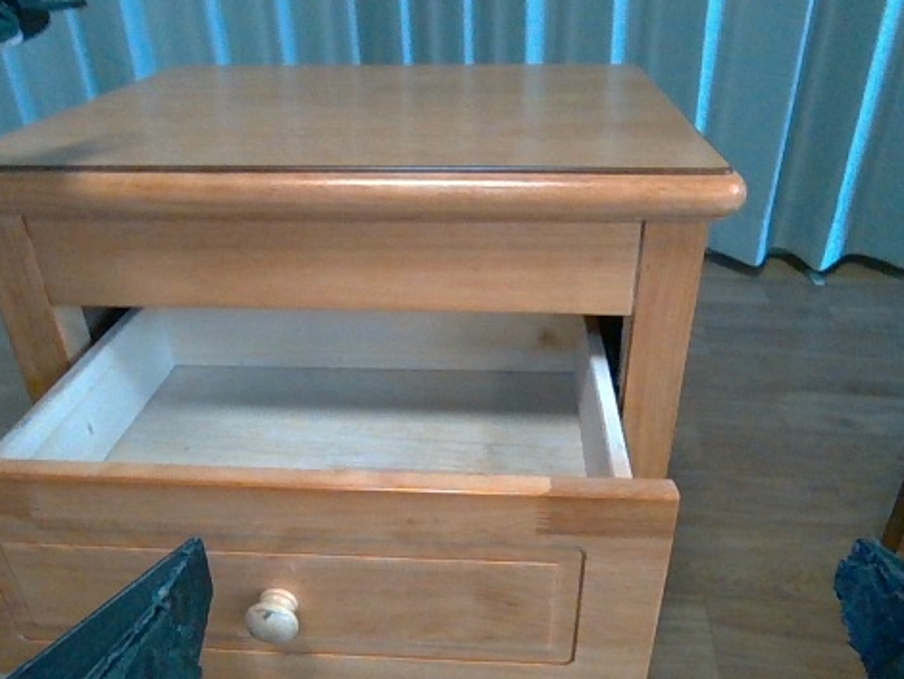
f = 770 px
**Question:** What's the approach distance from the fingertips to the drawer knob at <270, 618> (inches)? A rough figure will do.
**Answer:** ~7 inches

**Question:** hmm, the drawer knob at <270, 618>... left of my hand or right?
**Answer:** left

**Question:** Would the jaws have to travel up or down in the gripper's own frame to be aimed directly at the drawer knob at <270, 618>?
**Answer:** down

